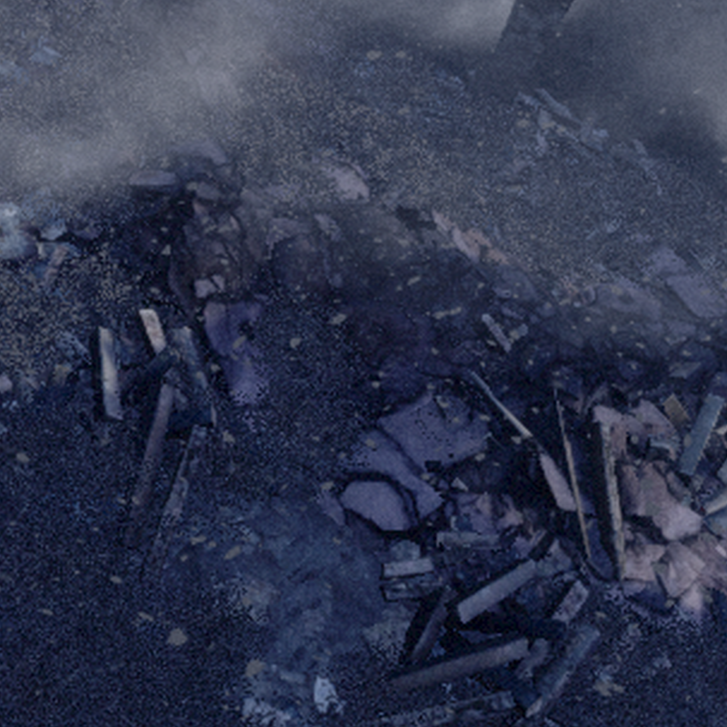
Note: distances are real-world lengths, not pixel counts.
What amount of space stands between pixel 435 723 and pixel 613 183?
9.87 metres

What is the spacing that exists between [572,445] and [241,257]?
4.28m

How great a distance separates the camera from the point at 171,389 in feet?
23.9

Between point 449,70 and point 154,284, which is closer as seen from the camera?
point 154,284

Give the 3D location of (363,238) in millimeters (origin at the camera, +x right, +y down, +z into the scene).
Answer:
(-68, -1412, 9631)

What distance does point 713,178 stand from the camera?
14.5m

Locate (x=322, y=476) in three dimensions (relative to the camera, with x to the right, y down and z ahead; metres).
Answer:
(-0.45, 1.20, 7.89)

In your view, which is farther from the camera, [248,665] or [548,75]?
[548,75]

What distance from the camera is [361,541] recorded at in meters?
7.55

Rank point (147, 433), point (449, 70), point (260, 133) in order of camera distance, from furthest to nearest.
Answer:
point (449, 70) → point (260, 133) → point (147, 433)

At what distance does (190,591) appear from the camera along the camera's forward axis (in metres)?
6.22

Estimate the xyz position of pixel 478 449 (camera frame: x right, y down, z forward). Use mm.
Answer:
(1207, 1002, 8621)

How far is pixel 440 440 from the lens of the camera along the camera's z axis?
335 inches

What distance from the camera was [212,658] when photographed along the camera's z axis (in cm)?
591

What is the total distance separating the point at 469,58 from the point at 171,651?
11989 mm

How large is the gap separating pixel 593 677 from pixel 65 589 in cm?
497

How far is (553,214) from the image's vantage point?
12387 millimetres

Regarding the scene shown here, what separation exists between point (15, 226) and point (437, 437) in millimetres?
5268

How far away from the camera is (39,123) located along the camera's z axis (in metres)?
9.47

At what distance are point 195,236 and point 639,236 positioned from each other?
7.30m

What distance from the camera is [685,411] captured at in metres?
10.1

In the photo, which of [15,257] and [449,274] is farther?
[449,274]

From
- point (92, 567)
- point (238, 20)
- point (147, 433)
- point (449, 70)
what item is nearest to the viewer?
point (92, 567)
